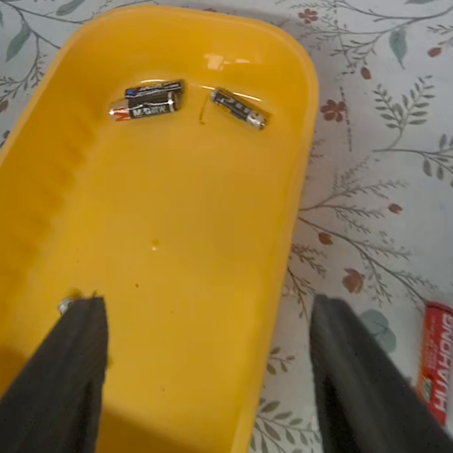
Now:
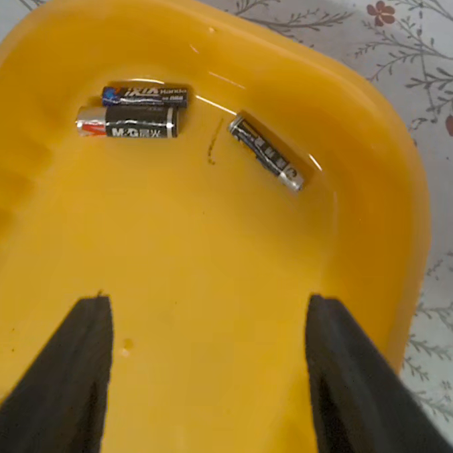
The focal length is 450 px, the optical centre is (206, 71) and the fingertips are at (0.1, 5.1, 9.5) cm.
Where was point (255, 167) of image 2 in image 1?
[230, 119]
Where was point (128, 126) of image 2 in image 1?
[143, 108]
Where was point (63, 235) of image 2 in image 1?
[106, 186]
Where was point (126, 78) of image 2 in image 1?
[140, 81]
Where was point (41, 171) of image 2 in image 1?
[89, 147]
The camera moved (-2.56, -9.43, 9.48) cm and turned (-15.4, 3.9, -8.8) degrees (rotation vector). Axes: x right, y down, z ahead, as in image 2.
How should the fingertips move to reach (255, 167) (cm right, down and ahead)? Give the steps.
Same point in image 1: (230, 119)
Lens distortion: small
Without the rotation = (230, 119) rotated by (15.4, -3.9, 8.8) degrees = (201, -2)
Shift in y = -2 - 167 = -169 px
Pixels from centre = -2 - 71 = -73 px
Depth = (focal length × move down - pixels from centre × move ahead) / shift = (450 × (-9.43) - (-73) × 9.48) / (-169) = (-4243.5 - (-692.04)) / (-169) = -3551.46 / (-169) = 21.0 cm
Right of the camera ≈ 2.3 cm
Down from the camera ≈ 4.2 cm
From the fingertips = (right, down, depth) - fingertips = (2.3, 4.2, 21.0) - (0.1, 5.1, 9.5) = (2.2, -0.9, 11.5) cm
If I closed now, would that point be between the fingertips? no
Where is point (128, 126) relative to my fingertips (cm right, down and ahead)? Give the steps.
Same point in image 1: (143, 108)
Lens distortion: small
Without the rotation = (143, 108) rotated by (15.4, -3.9, 8.8) degrees = (114, -27)
Shift in y = -27 - 126 = -153 px
Pixels from centre = -27 - 71 = -98 px
Depth = (focal length × move down - pixels from centre × move ahead) / shift = (450 × (-9.43) - (-98) × 9.48) / (-153) = (-4243.5 - (-929.04)) / (-153) = -3314.46 / (-153) = 21.7 cm
Right of the camera ≈ -3.8 cm
Down from the camera ≈ 2.5 cm
From the fingertips = (right, down, depth) - fingertips = (-3.8, 2.5, 21.7) - (0.1, 5.1, 9.5) = (-3.9, -2.6, 12.2) cm
If I closed now, would that point be between the fingertips? no
